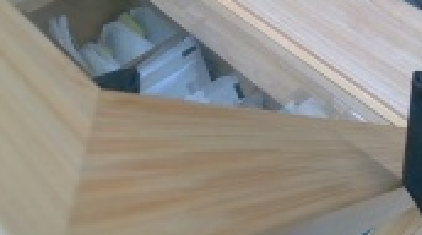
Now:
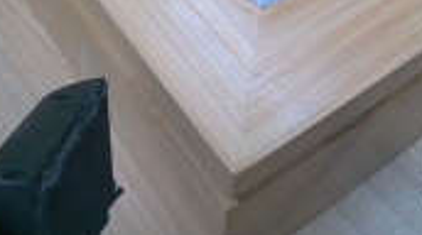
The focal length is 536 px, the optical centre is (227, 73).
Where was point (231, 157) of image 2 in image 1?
moved
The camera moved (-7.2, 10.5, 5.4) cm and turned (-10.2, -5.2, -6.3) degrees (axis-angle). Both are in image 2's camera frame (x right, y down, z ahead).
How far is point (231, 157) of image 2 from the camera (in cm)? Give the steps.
Same point in image 1: it moved, so can't triangulate
Estimated depth ≈ 8.4 cm
